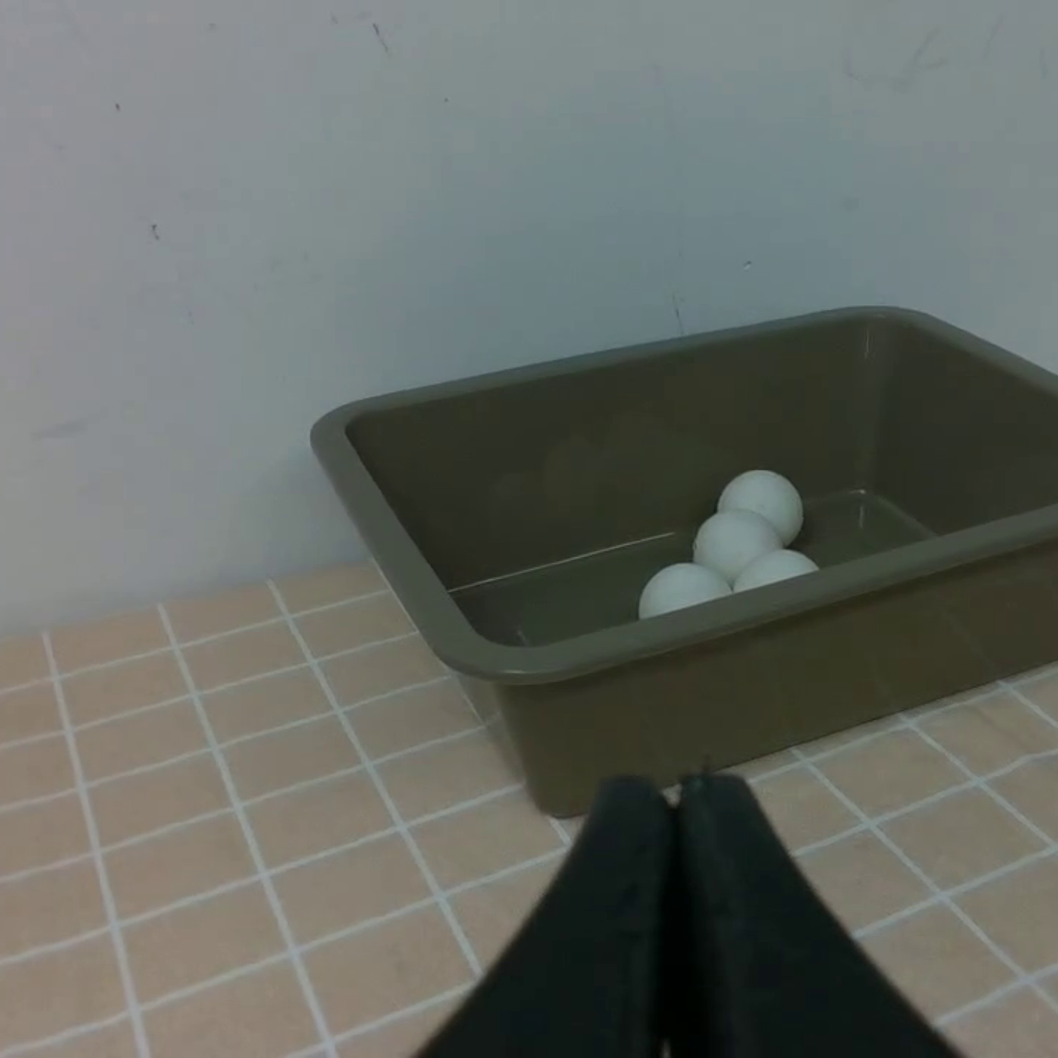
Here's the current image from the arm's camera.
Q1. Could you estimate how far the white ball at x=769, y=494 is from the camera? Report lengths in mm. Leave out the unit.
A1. 604

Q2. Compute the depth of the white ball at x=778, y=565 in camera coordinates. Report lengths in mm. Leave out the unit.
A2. 537

